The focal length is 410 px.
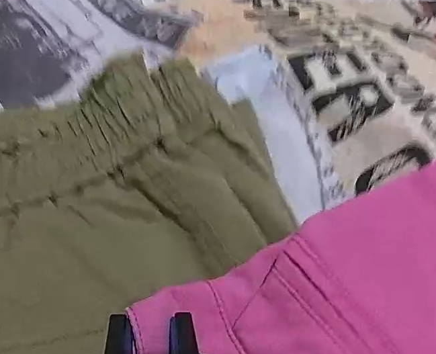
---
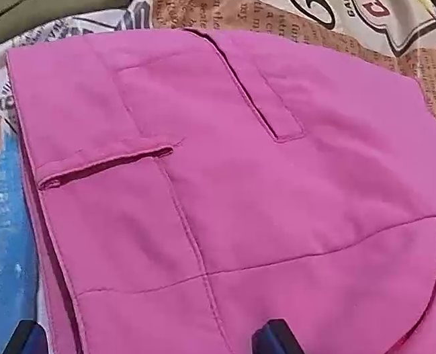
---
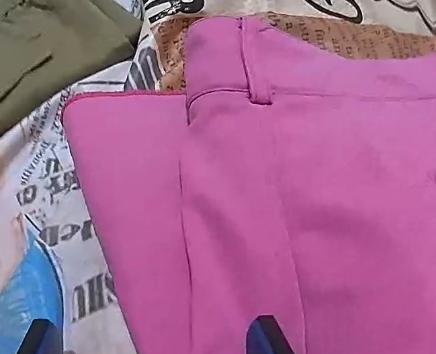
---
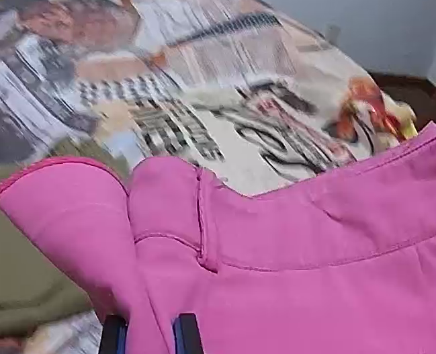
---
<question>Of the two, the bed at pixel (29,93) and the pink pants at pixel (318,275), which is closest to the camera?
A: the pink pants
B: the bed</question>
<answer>A: the pink pants</answer>
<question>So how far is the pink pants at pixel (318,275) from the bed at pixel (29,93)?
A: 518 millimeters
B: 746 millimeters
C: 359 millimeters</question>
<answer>A: 518 millimeters</answer>
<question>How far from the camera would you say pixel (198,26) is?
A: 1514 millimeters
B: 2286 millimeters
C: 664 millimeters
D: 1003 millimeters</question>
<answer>C: 664 millimeters</answer>
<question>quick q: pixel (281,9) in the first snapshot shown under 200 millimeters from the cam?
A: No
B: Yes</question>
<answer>A: No</answer>
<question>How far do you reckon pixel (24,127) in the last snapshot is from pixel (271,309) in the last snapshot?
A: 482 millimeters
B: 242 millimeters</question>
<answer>A: 482 millimeters</answer>
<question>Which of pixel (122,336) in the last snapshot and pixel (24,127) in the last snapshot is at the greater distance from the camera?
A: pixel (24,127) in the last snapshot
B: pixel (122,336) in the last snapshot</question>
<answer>A: pixel (24,127) in the last snapshot</answer>
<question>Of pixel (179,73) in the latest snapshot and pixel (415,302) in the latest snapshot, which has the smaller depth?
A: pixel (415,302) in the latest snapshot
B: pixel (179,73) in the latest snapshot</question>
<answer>A: pixel (415,302) in the latest snapshot</answer>
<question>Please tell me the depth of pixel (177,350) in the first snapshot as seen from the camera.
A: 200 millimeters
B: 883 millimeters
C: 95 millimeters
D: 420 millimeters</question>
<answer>C: 95 millimeters</answer>
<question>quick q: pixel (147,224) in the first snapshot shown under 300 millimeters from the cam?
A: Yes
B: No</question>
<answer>A: Yes</answer>
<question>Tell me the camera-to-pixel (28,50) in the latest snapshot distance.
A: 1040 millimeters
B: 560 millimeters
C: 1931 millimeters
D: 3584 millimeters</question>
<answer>B: 560 millimeters</answer>
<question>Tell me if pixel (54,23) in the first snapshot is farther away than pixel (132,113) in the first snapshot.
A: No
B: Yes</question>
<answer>B: Yes</answer>
